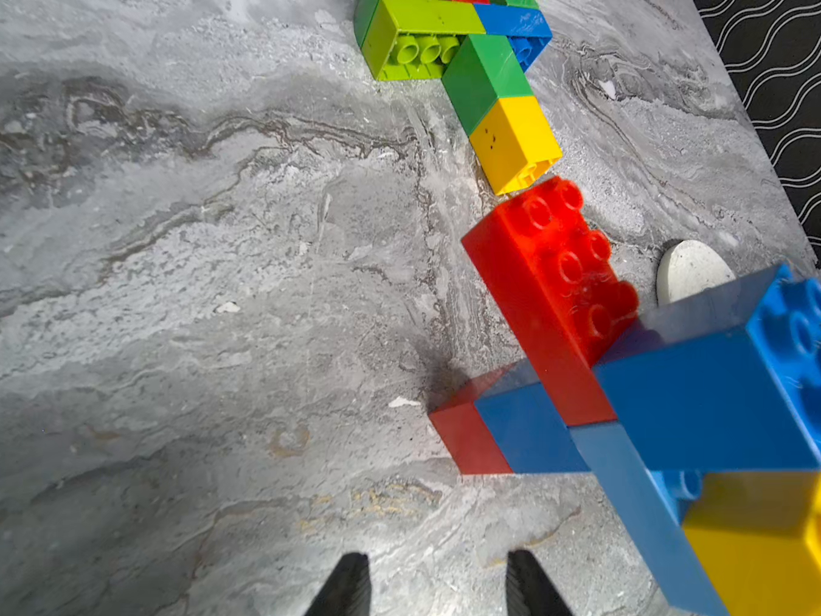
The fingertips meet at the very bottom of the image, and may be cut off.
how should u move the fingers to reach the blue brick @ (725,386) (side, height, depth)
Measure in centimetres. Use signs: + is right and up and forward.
[5.7, 4.4, 0.8]
